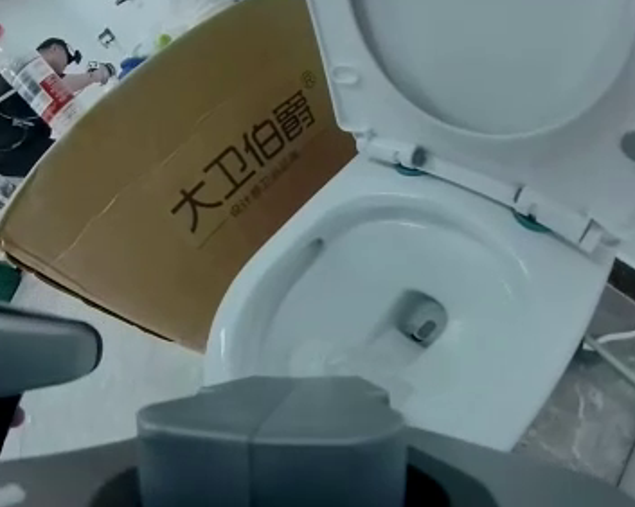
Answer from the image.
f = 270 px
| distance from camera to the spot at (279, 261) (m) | 0.354 |
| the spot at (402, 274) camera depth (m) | 0.433 |
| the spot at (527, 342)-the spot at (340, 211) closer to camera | spot at (527, 342) |
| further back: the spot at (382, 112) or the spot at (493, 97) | spot at (382, 112) |
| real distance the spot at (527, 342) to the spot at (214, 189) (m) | 0.500 |
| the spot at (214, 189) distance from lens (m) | 0.472 |
